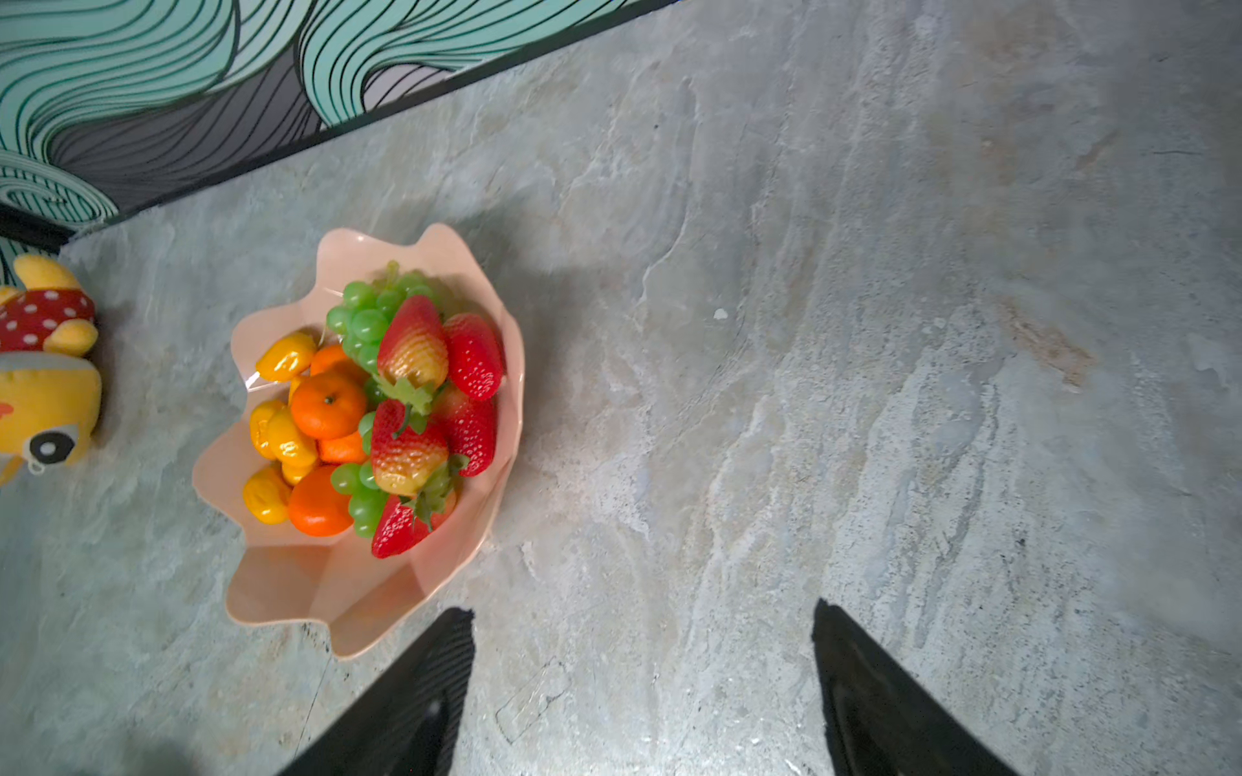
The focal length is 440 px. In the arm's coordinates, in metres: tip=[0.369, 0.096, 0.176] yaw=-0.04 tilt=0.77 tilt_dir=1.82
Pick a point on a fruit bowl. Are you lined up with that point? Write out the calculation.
Fruit bowl: at (304, 577)
Spot straight below the gripper: (713, 558)
Gap right in the picture ≈ -0.264 m
Gap up in the picture ≈ -0.016 m
Picture right, in the arm's axes = (cos(yaw), sin(yaw)) = (cos(-0.04), sin(-0.04)) = (0.999, -0.040)
Picture up, in the arm's axes = (-sin(yaw), cos(yaw)) = (0.040, 0.999)
Move = gap right × picture right + gap up × picture up = -0.264 × (0.999, -0.040) + (-0.016) × (0.040, 0.999) = (-0.264, -0.005) m
New position = tip + move = (0.369, 0.096) + (-0.264, -0.005) = (0.105, 0.091) m
Length of the move = √((-0.264)² + (-0.005)²) = 0.264 m
Lined up (within 0.02 m)? 0.264 ≥ 0.02, so no
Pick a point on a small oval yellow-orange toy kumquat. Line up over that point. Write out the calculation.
Small oval yellow-orange toy kumquat: at (265, 494)
Spot straight below the gripper: (713, 558)
Gap right in the picture ≈ -0.296 m
Gap up in the picture ≈ 0.034 m
Picture right, in the arm's axes = (cos(yaw), sin(yaw)) = (cos(-0.04), sin(-0.04)) = (0.999, -0.040)
Picture up, in the arm's axes = (-sin(yaw), cos(yaw)) = (0.040, 0.999)
Move = gap right × picture right + gap up × picture up = -0.296 × (0.999, -0.040) + 0.034 × (0.040, 0.999) = (-0.294, 0.046) m
New position = tip + move = (0.369, 0.096) + (-0.294, 0.046) = (0.075, 0.142) m
Length of the move = √((-0.294)² + 0.046²) = 0.298 m
Lined up to begin with (within 0.02 m)? 0.298 ≥ 0.02, so no
